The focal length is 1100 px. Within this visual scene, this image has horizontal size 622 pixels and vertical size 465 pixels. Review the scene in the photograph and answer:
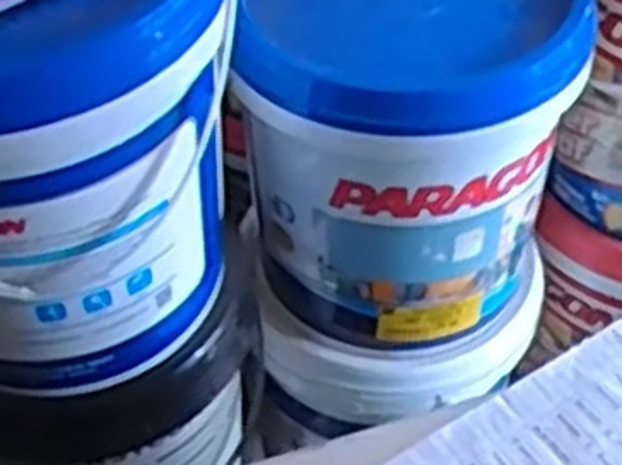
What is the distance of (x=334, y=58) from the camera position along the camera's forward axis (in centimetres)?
83.4

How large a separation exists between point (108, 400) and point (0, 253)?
0.207 metres

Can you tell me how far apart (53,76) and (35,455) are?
0.402m

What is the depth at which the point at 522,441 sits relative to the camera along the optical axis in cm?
56.8

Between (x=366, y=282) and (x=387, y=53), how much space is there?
0.208 meters

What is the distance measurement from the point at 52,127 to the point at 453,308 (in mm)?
501

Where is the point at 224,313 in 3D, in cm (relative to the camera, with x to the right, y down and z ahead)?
(-7.0, 6.6, 89.4)

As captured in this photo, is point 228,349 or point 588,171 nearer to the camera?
point 228,349

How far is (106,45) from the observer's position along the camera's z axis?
59.9cm

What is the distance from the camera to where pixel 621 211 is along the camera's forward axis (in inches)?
44.53

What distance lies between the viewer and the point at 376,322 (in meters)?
1.000

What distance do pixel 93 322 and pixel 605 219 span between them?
59.1 centimetres

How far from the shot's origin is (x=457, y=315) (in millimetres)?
1014

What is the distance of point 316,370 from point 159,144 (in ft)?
1.366

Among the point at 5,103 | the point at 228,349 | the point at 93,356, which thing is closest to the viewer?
the point at 5,103

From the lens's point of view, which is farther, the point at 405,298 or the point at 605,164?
the point at 605,164

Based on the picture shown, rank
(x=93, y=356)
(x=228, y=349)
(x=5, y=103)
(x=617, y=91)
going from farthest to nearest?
(x=617, y=91) > (x=228, y=349) > (x=93, y=356) > (x=5, y=103)

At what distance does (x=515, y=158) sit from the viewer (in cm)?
88.3

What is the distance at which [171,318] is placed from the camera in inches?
33.07

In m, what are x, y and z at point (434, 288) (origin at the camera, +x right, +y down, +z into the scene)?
(0.107, 0.048, 0.968)

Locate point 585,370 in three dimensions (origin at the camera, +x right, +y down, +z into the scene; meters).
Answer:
(0.144, 0.072, 0.598)

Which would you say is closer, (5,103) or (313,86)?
(5,103)

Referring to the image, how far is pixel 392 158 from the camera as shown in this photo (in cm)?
84.8
